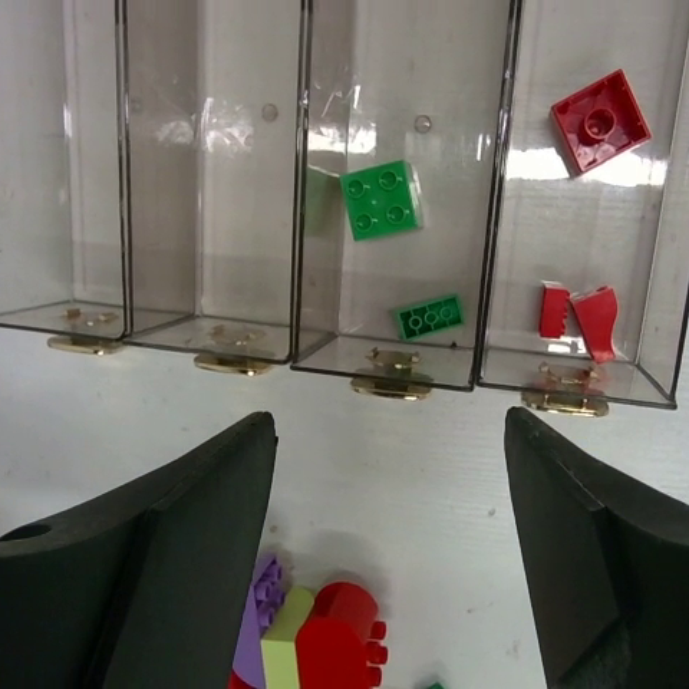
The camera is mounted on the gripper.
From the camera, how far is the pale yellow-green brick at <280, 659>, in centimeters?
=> 29.9
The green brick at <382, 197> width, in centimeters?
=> 3.5
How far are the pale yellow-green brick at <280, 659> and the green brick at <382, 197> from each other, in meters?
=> 0.245
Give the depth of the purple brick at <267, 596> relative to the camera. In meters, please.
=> 0.303
